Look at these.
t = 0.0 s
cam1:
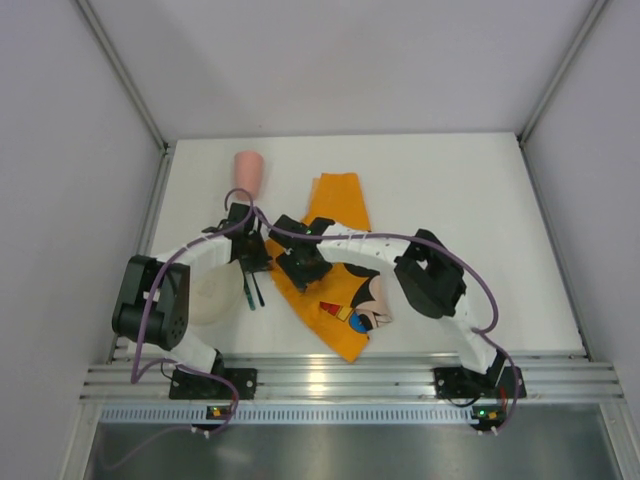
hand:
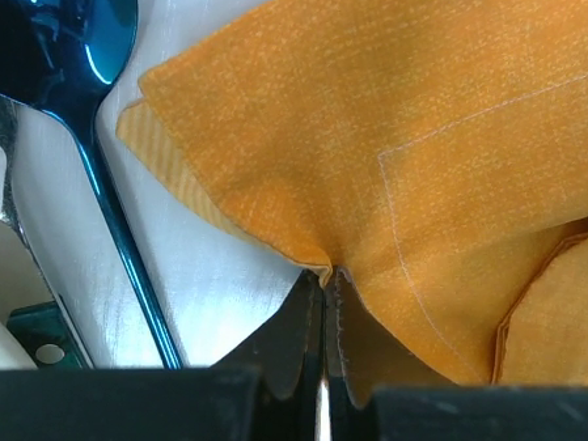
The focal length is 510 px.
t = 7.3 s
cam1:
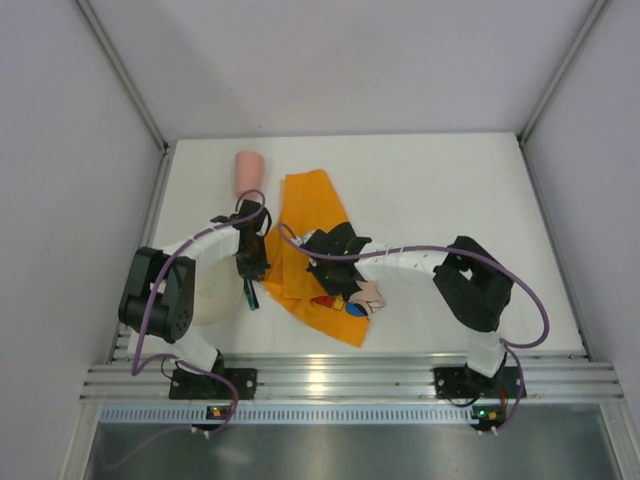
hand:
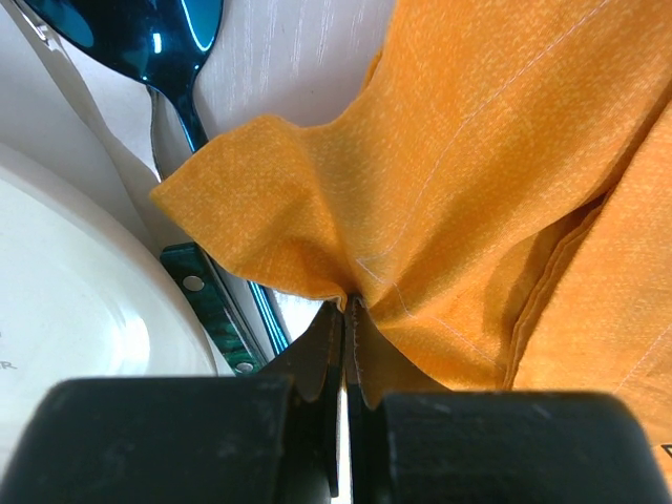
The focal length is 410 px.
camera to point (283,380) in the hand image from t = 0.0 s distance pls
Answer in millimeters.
71mm, roughly.
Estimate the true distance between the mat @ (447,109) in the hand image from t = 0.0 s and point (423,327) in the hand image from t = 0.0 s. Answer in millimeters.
That's roughly 64mm.
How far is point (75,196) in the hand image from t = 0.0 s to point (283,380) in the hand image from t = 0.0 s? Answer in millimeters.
The distance is about 73mm.
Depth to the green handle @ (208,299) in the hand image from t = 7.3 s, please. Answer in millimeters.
Roughly 131mm from the viewpoint.
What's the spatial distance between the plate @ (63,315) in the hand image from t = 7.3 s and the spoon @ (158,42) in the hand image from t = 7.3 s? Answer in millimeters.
My estimate is 102mm.
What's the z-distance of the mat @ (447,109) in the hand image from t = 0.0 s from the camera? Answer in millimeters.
120mm or so.
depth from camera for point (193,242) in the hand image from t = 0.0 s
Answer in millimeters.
Estimated at 132mm.
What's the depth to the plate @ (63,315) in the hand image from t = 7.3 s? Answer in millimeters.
That's 141mm.
